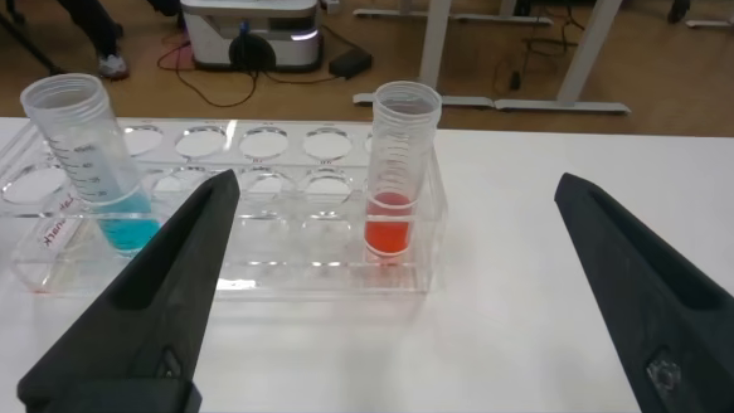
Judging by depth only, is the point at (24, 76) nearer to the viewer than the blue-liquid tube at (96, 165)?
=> No
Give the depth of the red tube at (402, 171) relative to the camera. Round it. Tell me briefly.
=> 8 inches from the camera.
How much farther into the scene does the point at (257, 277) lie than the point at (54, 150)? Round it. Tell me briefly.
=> Close to 3 inches.
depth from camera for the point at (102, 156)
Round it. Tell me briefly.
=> The point at (102, 156) sits about 7 inches away.
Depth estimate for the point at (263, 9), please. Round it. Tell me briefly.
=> Maybe 65 inches.
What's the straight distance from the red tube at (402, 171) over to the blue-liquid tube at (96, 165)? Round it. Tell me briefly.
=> Best guess: 6 inches.
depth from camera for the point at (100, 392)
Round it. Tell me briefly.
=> Approximately 3 inches.
